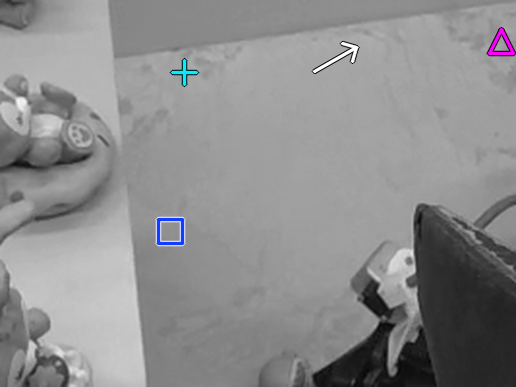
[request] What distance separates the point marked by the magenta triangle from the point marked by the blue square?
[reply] 0.537 m.
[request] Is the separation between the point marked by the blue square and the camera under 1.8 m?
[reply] Yes.
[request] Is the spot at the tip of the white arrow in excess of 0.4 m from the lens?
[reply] Yes.
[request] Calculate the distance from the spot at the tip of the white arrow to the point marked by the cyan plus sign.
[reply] 0.228 m.
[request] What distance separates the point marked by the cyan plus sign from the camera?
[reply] 0.894 m.
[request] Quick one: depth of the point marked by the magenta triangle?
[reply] 0.997 m.
